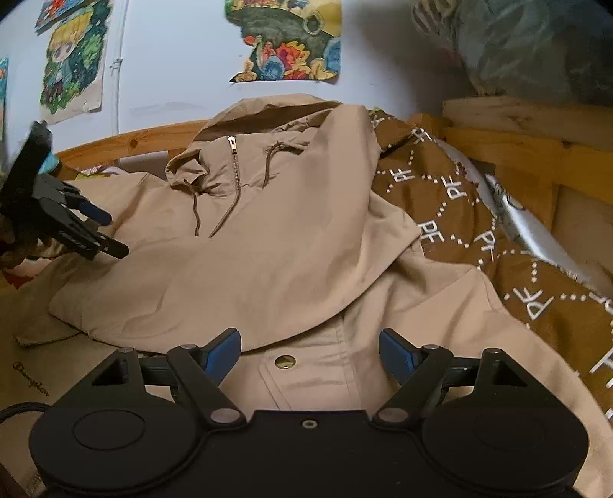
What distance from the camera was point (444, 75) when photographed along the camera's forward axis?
51.3cm

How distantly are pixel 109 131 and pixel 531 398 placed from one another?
83.7 cm

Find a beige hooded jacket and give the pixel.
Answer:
(268,245)

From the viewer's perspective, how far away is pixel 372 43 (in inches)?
19.20

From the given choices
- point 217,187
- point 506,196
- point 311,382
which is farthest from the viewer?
point 217,187

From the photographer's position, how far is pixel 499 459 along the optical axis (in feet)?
0.116

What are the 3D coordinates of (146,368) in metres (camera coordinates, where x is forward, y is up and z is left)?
(0.078, -0.034, 0.054)

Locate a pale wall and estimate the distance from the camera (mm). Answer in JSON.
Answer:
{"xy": [172, 77], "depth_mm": 501}

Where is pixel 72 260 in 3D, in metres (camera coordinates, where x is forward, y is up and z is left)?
(0.275, 0.005, 0.310)

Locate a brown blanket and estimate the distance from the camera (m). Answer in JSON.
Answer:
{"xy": [479, 230], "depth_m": 0.264}

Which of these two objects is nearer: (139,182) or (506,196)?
(506,196)

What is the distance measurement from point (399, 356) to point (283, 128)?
45.6 centimetres

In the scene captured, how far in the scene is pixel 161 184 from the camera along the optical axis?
47.6 cm

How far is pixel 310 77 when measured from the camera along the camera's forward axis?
52.6cm

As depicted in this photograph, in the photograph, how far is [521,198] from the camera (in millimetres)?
305

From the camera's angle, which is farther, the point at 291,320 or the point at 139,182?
the point at 139,182

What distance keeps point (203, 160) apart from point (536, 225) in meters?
0.512

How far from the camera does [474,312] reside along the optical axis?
162mm

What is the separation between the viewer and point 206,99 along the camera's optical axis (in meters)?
0.535

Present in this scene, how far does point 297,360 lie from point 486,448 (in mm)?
149
